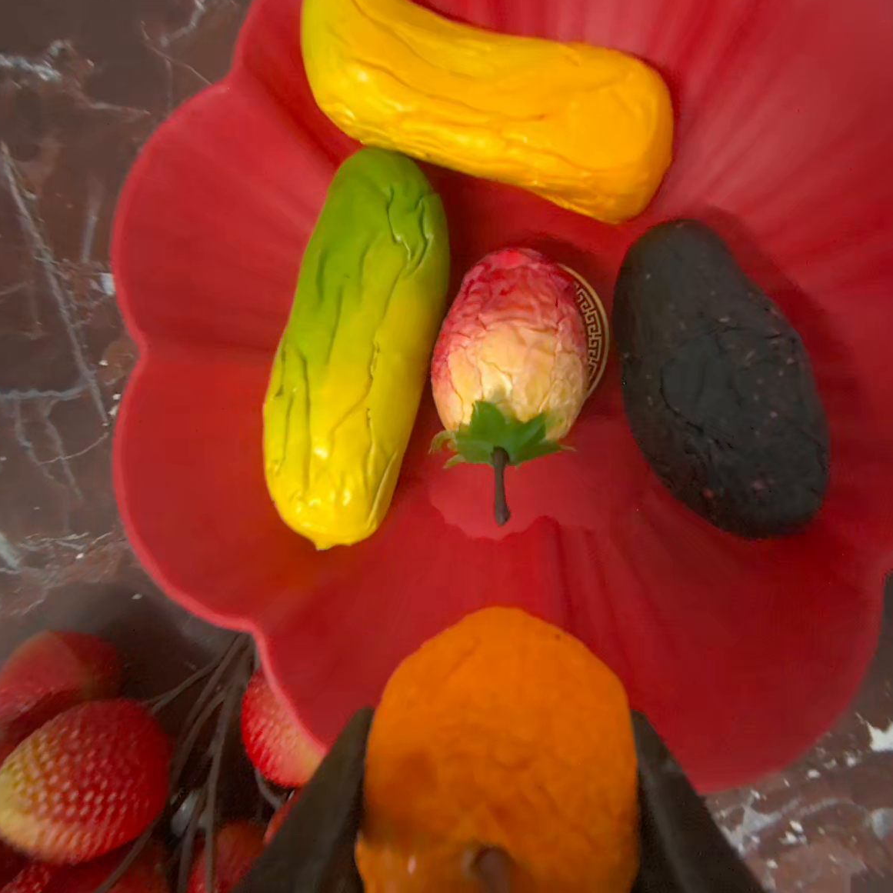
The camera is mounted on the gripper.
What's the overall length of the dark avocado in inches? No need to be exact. roughly 3in
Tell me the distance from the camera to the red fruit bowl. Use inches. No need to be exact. roughly 6in
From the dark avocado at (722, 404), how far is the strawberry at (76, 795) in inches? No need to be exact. roughly 7in
